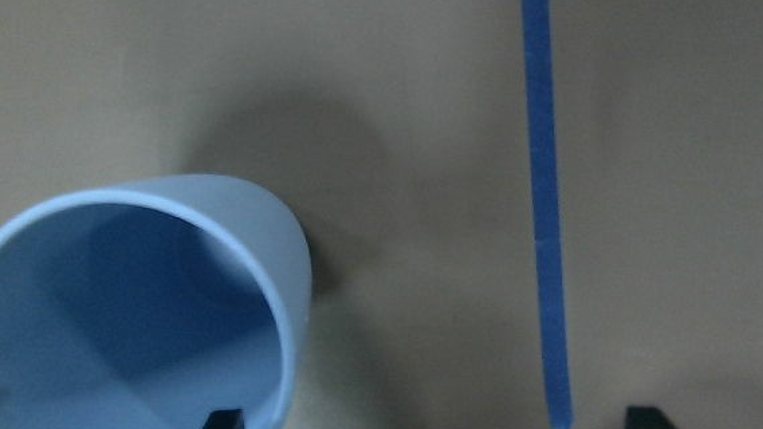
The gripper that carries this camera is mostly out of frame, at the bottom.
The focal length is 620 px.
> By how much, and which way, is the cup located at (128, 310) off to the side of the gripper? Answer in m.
The horizontal offset in the image from the tool tip to the cup located at (128, 310) is 0.100 m to the left.
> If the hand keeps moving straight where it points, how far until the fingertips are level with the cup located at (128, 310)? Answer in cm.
The approach depth from the fingertips to the cup located at (128, 310) is about 4.9 cm.
